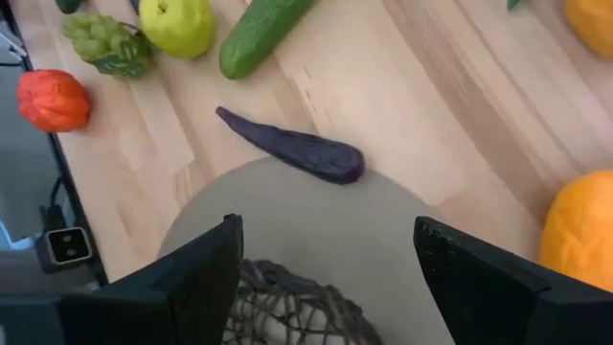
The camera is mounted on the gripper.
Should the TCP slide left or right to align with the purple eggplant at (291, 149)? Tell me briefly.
I'm going with left.
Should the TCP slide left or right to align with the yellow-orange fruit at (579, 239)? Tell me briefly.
I'm going with right.
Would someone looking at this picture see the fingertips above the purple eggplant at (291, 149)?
No.
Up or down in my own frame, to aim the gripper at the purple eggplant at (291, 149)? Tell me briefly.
Shift down.
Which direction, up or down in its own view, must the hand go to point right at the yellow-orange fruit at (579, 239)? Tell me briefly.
Nudge it down.
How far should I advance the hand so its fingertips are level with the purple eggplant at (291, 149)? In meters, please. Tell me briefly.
0.18 metres or so.
